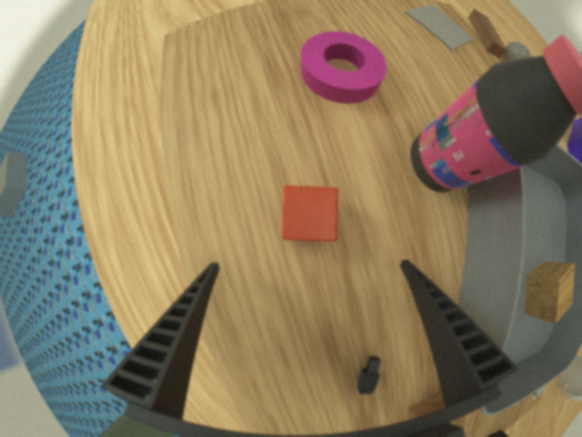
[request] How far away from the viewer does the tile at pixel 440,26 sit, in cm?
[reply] About 15.2 centimetres
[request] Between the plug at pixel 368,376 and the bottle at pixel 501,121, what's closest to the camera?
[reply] The bottle
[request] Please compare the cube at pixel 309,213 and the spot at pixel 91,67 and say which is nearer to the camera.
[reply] The cube at pixel 309,213
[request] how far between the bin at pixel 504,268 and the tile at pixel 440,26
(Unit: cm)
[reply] About 26.2 centimetres
